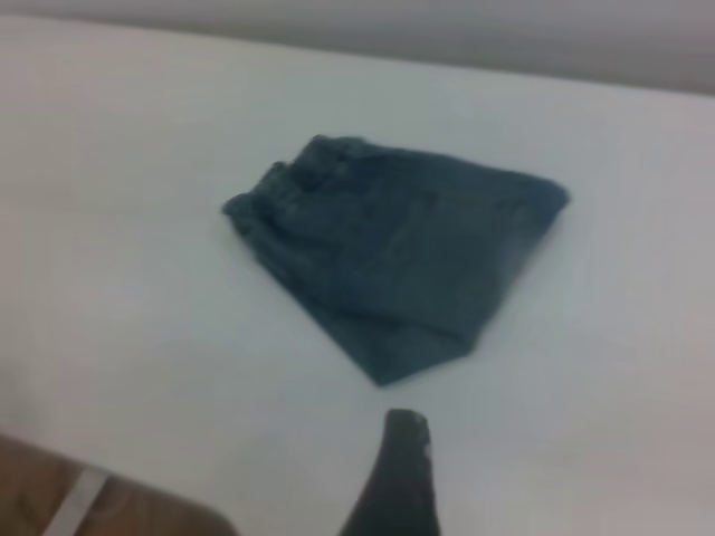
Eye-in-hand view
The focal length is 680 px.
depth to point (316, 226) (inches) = 26.2
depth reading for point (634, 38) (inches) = 31.9
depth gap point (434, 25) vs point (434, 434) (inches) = 12.9
